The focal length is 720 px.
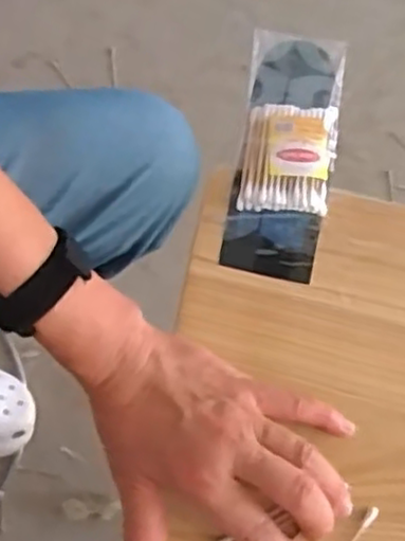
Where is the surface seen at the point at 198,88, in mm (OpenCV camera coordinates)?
(-6, -265, 1039)

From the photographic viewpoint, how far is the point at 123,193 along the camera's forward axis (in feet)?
1.828

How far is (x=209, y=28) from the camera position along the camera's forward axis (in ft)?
3.530

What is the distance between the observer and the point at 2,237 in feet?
1.203

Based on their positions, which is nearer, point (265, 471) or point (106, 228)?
point (265, 471)

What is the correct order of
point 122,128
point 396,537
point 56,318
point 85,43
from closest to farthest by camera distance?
point 56,318 → point 396,537 → point 122,128 → point 85,43

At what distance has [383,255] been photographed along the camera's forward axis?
0.481 metres

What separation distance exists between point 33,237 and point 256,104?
196 mm

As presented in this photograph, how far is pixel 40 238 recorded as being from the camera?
385mm

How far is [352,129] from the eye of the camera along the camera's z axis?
41.83 inches

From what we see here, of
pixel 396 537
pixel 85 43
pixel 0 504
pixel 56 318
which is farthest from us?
pixel 85 43

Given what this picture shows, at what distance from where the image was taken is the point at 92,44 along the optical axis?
40.96 inches

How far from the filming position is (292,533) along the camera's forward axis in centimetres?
43.3

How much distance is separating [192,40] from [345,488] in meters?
0.788

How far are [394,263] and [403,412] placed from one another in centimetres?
9.3

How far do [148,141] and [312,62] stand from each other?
0.138m

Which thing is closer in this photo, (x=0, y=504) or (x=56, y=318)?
(x=56, y=318)

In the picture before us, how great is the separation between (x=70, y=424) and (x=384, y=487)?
56.5 cm

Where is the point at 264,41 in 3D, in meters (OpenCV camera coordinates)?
(0.045, -0.165, 0.515)

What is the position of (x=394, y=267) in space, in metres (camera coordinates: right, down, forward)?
(0.124, -0.003, 0.480)

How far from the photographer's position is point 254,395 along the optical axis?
43.3cm

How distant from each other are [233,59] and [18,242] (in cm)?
76.7

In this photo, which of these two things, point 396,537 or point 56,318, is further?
point 396,537
